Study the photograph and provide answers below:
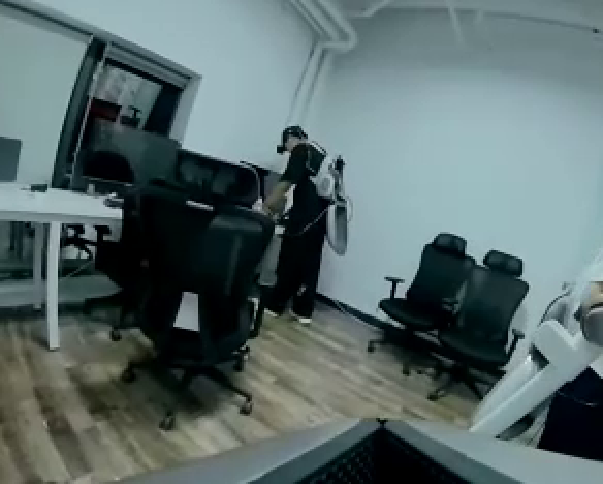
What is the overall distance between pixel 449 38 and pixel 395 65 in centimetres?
62.1

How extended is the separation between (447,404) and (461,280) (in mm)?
1073

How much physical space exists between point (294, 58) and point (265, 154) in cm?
102.3

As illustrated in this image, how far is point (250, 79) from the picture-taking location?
2.77 meters

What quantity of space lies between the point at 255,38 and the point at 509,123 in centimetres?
239.3

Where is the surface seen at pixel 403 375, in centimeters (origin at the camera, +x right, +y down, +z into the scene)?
(74.1, 102.0, 214.4)

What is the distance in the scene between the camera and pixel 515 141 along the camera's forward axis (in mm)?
2257

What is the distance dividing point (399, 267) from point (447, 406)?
1405 mm

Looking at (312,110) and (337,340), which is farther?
(312,110)

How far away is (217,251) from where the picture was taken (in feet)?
3.85

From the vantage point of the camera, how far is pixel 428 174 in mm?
2730

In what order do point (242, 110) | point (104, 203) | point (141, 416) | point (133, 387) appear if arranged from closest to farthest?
point (141, 416) → point (133, 387) → point (104, 203) → point (242, 110)

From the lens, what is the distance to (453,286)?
2.43 m

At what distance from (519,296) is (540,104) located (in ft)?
5.74

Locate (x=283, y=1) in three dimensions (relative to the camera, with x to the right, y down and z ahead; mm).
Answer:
(-278, -2274, 2657)

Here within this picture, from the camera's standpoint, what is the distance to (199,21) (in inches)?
87.28

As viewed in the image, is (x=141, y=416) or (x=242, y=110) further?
(x=242, y=110)

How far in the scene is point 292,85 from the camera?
10.355 feet

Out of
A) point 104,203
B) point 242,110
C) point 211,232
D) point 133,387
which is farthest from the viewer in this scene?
point 242,110

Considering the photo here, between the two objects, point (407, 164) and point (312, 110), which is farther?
point (312, 110)

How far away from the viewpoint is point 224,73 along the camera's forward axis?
255.1 cm

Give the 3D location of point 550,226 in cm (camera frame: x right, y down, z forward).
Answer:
(203.2, -16.6, 205.0)

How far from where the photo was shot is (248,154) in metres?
3.02
